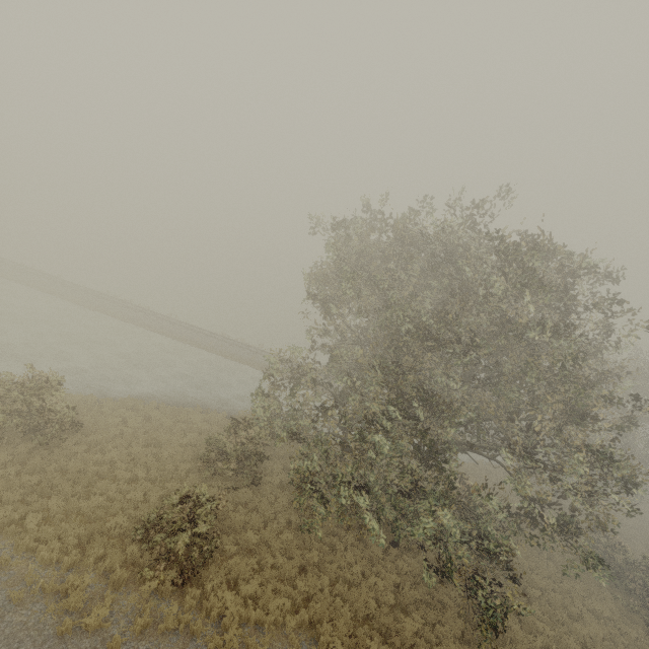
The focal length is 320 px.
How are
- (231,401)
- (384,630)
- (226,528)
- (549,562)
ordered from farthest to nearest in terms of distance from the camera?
1. (231,401)
2. (549,562)
3. (226,528)
4. (384,630)

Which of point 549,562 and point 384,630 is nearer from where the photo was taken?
point 384,630

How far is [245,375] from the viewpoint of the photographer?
103 ft

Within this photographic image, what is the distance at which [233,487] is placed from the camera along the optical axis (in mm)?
15234

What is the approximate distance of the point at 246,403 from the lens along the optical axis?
25547mm

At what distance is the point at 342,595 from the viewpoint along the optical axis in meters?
12.1

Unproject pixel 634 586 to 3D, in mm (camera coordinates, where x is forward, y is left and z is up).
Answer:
(17406, -16618, -14061)

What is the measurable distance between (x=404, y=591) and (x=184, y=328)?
3172 cm

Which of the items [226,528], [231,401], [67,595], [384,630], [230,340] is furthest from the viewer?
[230,340]

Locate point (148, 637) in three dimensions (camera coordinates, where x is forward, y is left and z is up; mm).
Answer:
(8859, 4803, -8541)

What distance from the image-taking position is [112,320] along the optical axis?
33500 millimetres

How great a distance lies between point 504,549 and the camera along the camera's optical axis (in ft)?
35.1

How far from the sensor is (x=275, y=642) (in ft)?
32.2

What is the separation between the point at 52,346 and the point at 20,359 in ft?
10.9

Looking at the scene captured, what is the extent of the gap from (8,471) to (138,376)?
11.9 meters

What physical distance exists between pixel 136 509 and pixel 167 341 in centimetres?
2338

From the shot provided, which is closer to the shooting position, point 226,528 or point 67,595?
point 67,595

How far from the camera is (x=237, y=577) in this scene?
449 inches

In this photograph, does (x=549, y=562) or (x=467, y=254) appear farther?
(x=549, y=562)

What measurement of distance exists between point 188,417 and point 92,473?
257 inches
